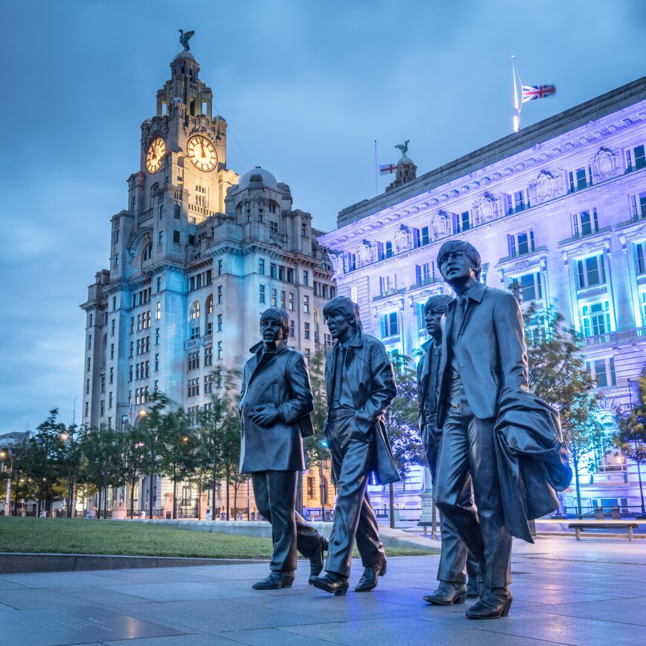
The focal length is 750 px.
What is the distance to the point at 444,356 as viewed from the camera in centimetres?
577

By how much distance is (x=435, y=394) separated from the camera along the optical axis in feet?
22.2

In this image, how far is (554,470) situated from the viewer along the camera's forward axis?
195 inches

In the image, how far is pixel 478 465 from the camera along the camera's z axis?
5309 mm

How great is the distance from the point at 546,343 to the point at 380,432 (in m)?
23.3

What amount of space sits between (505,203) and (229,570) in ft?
146

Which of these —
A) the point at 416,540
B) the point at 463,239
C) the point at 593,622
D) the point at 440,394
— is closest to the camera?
the point at 593,622

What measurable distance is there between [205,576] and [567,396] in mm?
22962

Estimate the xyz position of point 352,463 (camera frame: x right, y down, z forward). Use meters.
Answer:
(0.27, 1.30, 6.88)

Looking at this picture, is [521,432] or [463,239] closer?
[521,432]

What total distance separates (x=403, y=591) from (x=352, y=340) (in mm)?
2402

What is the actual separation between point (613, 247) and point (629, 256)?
1.19 meters

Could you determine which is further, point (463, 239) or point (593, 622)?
point (463, 239)

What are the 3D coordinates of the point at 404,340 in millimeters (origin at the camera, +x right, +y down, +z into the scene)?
(5946, 1260, 54500)

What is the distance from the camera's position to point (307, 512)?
6153 centimetres

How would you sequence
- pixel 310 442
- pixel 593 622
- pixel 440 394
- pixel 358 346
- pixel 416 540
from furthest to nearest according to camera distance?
pixel 310 442 > pixel 416 540 > pixel 358 346 > pixel 440 394 > pixel 593 622

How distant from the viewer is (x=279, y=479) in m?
7.22

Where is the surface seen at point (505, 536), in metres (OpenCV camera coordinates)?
(1.27, 1.48, 5.19)

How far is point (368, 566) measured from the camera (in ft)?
23.3

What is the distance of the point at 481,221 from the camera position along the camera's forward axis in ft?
168

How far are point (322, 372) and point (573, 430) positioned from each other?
13.7 m

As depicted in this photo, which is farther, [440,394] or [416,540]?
[416,540]

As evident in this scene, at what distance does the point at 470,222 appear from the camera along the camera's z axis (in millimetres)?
51969
